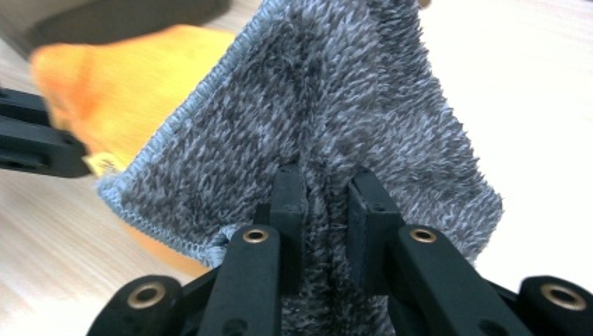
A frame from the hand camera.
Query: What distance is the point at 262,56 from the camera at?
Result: Depth: 0.093 metres.
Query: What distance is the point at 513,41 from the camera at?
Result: Depth: 0.292 metres.
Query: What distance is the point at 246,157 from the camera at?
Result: Depth: 0.099 metres.
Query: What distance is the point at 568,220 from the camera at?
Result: Depth: 0.195 metres.
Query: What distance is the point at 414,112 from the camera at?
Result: Depth: 0.120 metres.
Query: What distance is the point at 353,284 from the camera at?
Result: Depth: 0.094 metres.
